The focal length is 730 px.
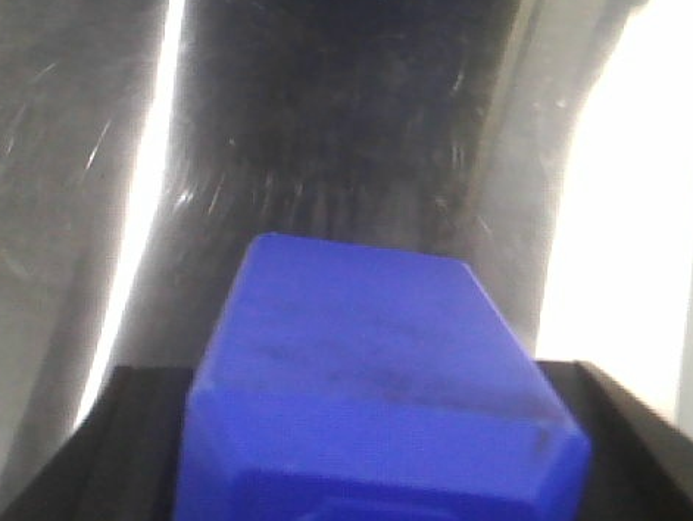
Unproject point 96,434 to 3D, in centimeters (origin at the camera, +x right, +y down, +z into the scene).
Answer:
(-3.0, 2.1, 9.0)

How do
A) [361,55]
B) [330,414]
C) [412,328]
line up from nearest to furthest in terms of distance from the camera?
[330,414], [412,328], [361,55]

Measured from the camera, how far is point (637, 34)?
0.954 ft

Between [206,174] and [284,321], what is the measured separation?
0.605ft

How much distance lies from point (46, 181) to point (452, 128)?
15.2 cm

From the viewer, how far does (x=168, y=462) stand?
86 millimetres

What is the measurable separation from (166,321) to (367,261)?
149 millimetres

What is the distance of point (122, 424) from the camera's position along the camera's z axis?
0.299ft

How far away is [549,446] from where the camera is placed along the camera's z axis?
7.4 cm

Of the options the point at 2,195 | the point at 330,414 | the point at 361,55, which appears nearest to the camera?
the point at 330,414

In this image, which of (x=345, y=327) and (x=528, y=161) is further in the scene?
(x=528, y=161)

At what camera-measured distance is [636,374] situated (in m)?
0.26

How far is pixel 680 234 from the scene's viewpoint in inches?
10.86

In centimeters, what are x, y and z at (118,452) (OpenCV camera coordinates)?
(-2.6, 2.2, 8.7)

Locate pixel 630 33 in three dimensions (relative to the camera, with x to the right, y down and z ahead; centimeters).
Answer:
(11.5, -9.3, 29.1)

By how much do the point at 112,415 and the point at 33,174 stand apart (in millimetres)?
198

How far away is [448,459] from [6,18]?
0.28 m

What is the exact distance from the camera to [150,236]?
0.855 ft

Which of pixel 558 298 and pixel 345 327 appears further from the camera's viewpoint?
pixel 558 298

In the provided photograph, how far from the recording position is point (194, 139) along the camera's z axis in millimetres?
271

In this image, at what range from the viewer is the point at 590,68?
28.6 centimetres

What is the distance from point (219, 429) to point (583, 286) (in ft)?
0.71

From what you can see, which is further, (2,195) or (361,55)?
(361,55)
